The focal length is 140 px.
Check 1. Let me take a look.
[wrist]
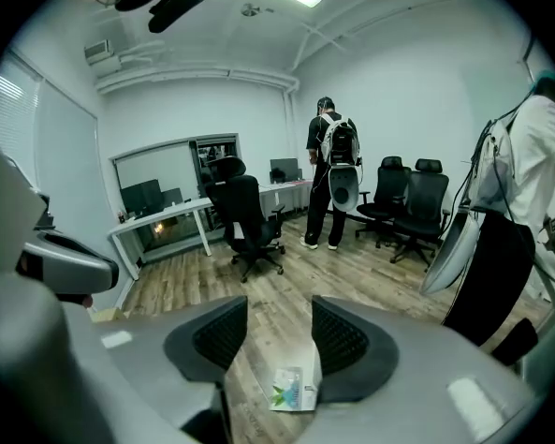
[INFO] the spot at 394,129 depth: 1.5 meters
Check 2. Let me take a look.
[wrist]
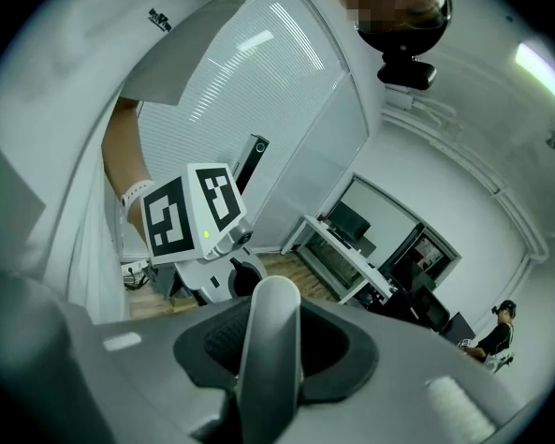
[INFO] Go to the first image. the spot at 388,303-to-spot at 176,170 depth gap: 1.2 meters
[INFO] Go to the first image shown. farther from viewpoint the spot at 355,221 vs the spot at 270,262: the spot at 355,221
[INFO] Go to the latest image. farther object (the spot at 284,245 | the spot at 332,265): the spot at 332,265
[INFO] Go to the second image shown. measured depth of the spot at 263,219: 1.6 meters
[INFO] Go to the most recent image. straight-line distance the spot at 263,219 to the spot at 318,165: 0.9 meters
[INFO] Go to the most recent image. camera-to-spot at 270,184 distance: 1.4 meters
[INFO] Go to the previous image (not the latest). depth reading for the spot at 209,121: 2.0 meters
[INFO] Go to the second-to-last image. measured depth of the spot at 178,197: 2.0 meters
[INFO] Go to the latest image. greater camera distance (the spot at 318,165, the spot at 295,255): the spot at 295,255
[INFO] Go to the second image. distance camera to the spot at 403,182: 1.8 meters
